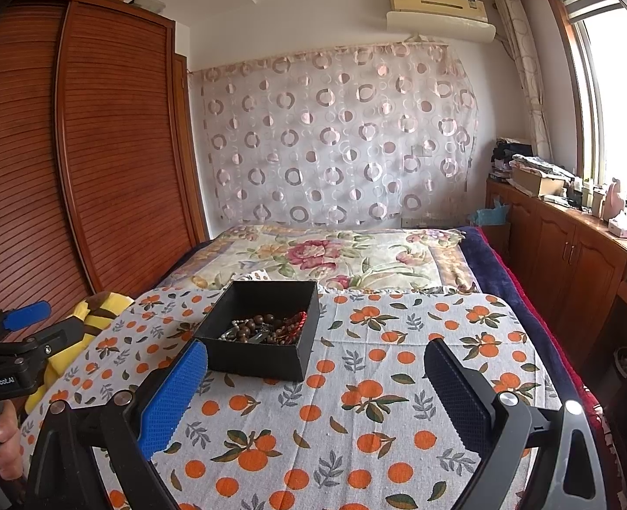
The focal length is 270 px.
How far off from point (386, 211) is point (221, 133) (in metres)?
1.54

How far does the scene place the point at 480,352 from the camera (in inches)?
10.51

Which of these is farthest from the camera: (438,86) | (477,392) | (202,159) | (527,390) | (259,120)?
(202,159)

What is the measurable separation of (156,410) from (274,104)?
224.8 cm

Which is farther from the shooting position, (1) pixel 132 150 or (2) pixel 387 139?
(2) pixel 387 139

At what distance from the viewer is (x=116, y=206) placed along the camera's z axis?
87.0 cm

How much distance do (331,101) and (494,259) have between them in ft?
5.26

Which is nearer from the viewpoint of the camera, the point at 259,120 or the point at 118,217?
the point at 118,217

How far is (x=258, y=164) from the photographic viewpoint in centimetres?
212.8

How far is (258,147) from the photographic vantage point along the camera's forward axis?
6.802ft

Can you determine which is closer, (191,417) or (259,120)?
(191,417)

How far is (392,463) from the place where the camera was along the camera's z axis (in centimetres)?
17.1

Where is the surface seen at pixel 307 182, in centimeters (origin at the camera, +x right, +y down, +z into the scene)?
(-5.1, -58.5, 212.6)

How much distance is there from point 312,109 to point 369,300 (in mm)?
1907

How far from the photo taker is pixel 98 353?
1.030 ft

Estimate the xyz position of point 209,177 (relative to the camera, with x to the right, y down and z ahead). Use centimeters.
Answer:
(-92.9, -70.0, 223.2)

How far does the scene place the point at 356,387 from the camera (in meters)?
0.26

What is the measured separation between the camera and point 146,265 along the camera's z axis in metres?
1.05

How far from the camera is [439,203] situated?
195.8 cm

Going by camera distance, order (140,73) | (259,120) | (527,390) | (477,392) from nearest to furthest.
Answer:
(477,392) → (527,390) → (140,73) → (259,120)

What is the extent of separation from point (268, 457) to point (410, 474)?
12.5 cm

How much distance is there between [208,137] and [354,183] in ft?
4.37

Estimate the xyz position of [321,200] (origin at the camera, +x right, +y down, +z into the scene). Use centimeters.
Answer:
(6.2, -44.4, 216.6)
